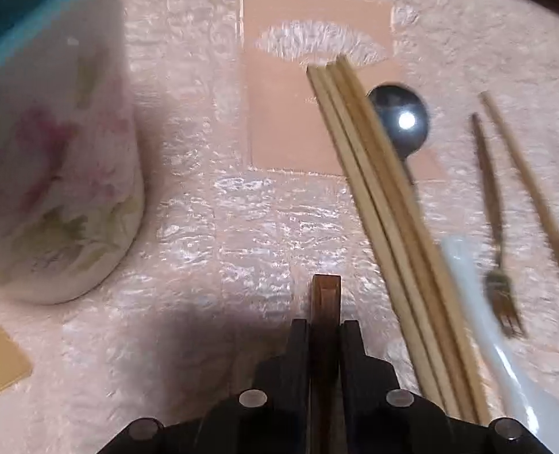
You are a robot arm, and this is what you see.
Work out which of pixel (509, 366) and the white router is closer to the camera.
I don't see the white router anywhere in the frame.
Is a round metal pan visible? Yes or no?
No
